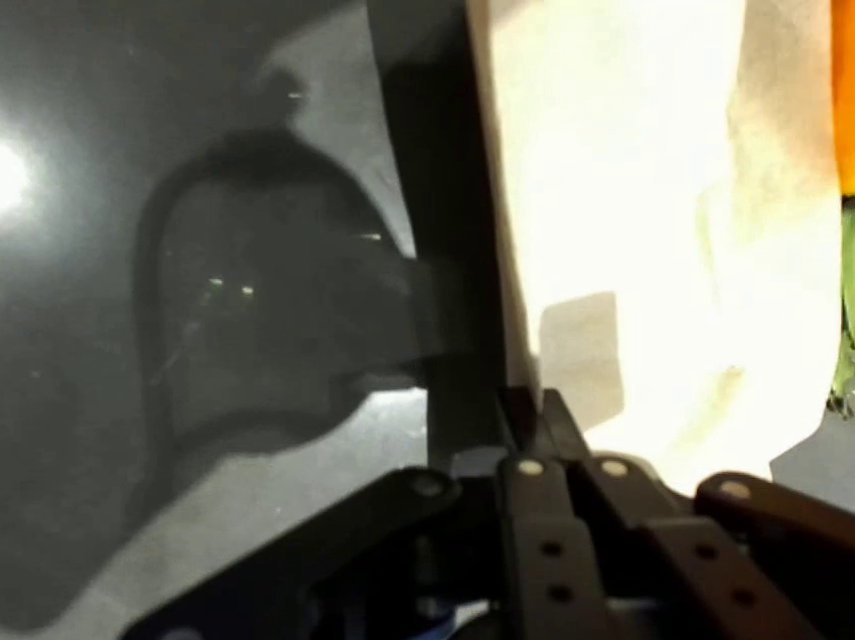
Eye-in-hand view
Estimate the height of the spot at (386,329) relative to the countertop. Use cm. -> 0.0
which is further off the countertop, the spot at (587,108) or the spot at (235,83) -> spot at (587,108)
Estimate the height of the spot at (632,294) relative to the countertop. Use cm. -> 3.1
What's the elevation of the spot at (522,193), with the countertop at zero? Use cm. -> 3.3
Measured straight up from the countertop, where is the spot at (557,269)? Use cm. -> 3.3
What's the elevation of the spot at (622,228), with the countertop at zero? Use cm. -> 3.0
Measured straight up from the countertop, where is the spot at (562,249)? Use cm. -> 3.3
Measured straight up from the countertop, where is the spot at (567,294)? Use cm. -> 3.4
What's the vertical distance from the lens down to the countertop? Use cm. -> 19.8
